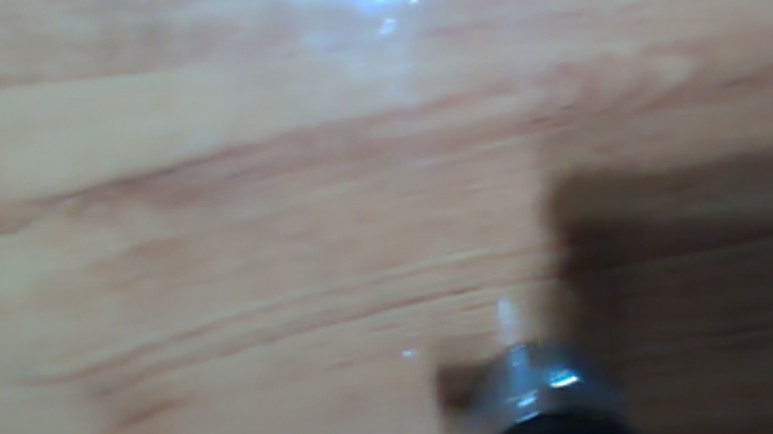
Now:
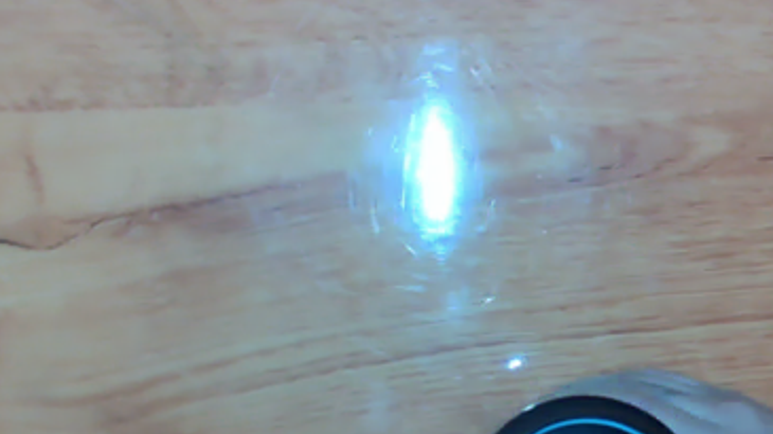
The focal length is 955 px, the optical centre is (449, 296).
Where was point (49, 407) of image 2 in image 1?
[38, 386]
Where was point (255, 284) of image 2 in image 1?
[224, 251]
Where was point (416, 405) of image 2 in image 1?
[397, 355]
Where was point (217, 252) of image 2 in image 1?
[181, 223]
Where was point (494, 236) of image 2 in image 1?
[460, 184]
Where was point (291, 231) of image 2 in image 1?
[254, 196]
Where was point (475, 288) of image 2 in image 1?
[444, 239]
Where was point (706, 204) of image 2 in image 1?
[670, 136]
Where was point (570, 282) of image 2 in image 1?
[539, 225]
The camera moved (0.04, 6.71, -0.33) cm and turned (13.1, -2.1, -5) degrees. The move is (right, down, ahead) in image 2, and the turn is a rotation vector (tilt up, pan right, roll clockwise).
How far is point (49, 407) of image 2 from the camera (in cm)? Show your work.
Same point in image 1: (38, 386)
Lens distortion: small
Without the rotation = (38, 386) rotated by (-13.1, 2.1, 5) degrees = (46, 575)
Shift in y = 575 - 407 = 168 px
Pixels from centre = 575 - 296 = 279 px
Depth = (focal length · move down - pixels from centre · move ahead) / shift = (955 · 6.71 - 279 · (-0.33)) / 168 = (6408.05 - (-92.07)) / 168 = 6500.12 / 168 = 38.7 cm
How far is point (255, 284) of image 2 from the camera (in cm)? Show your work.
Same point in image 1: (224, 251)
Lens distortion: small
Without the rotation = (224, 251) rotated by (-13.1, 2.1, 5) degrees = (253, 452)
Shift in y = 452 - 284 = 168 px
Pixels from centre = 452 - 296 = 156 px
Depth = (focal length · move down - pixels from centre · move ahead) / shift = (955 · 6.71 - 156 · (-0.33)) / 168 = (6408.05 - (-51.48)) / 168 = 6459.53 / 168 = 38.4 cm
